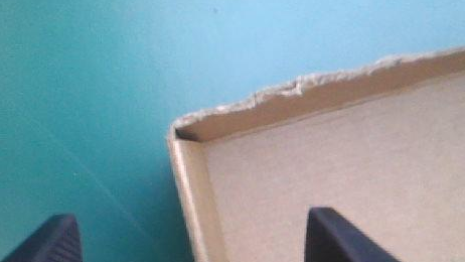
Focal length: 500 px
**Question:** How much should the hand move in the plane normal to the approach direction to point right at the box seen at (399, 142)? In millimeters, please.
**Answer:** 107 millimeters to the right, 31 millimeters down

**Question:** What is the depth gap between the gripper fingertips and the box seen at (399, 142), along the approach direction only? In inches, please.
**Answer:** 5.2 inches

